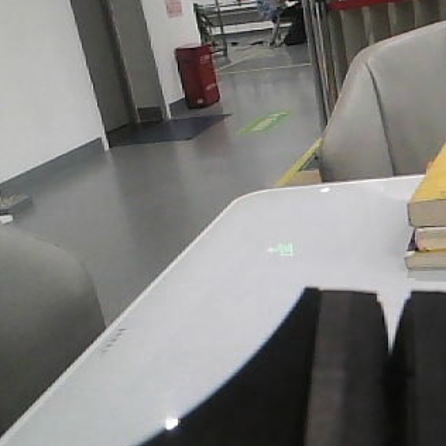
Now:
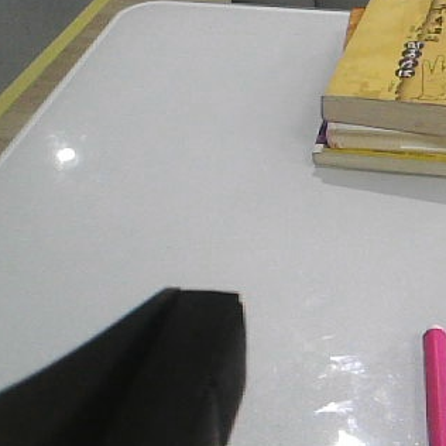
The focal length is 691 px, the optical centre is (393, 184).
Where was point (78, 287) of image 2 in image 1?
[206, 371]
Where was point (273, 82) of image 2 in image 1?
[365, 224]
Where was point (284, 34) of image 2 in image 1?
[372, 194]
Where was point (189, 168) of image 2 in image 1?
[297, 285]
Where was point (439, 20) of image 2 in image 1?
out of view
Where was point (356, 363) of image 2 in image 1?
out of view
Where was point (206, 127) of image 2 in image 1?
[310, 258]
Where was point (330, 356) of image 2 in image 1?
hidden
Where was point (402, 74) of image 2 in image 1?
out of view
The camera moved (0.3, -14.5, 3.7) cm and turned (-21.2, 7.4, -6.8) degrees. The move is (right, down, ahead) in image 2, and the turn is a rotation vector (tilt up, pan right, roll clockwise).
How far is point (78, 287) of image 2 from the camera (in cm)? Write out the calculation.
Same point in image 1: (206, 371)
Lens distortion: small
Corrected for the turn = (206, 371) rotated by (21.2, -7.4, 6.8) degrees = (105, 84)
Shift in y = 84 - 287 = -203 px
Pixels from centre = 84 - 184 = -100 px
Depth = (focal length · move down - pixels from centre · move ahead) / shift = (691 · (-14.5) - (-100) · 3.7) / (-203) = (-10019.5 - (-370)) / (-203) = -9649.5 / (-203) = 47.5 cm
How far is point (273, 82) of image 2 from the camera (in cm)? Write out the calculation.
Same point in image 1: (365, 224)
Lens distortion: small
Corrected for the turn = (365, 224) rotated by (21.2, -7.4, 6.8) degrees = (281, -50)
Shift in y = -50 - 82 = -132 px
Pixels from centre = -50 - 184 = -234 px
Depth = (focal length · move down - pixels from centre · move ahead) / shift = (691 · (-14.5) - (-234) · 3.7) / (-132) = (-10019.5 - (-865.8)) / (-132) = -9153.7 / (-132) = 69.3 cm
